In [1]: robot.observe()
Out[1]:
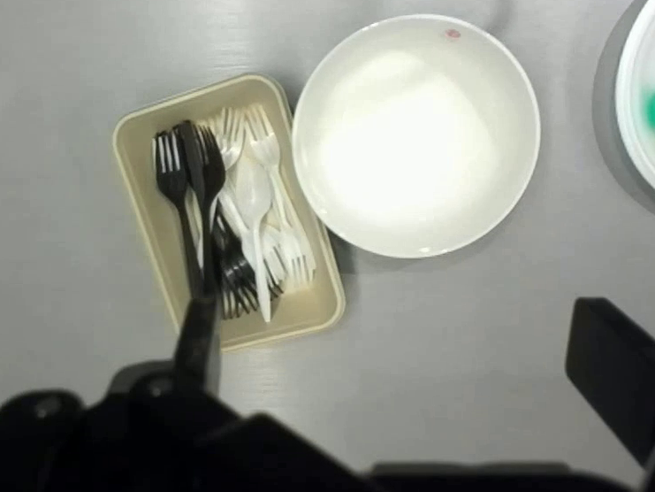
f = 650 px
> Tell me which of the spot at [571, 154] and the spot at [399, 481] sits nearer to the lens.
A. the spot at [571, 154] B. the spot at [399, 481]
B
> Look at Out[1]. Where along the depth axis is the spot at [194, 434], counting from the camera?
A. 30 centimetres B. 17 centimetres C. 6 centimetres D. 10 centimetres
D
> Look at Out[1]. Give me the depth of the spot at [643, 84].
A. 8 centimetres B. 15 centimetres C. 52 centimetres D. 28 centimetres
C
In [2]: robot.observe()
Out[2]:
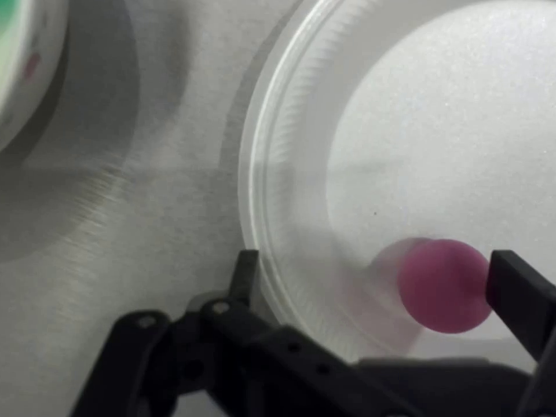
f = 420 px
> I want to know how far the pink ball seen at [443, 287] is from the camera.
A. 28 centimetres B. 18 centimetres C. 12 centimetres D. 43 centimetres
B
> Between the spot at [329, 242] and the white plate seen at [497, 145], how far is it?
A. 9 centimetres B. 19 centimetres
A
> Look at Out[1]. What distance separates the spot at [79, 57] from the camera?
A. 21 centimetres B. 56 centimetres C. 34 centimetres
B
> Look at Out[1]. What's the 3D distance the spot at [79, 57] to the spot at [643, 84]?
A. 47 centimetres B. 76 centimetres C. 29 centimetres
A
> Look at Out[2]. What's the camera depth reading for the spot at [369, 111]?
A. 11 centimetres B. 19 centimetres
B
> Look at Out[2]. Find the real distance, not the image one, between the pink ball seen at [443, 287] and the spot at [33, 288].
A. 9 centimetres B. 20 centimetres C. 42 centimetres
B
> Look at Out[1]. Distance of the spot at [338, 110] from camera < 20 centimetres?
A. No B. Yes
A
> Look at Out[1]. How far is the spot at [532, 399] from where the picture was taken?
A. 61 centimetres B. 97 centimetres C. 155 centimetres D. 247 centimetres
A
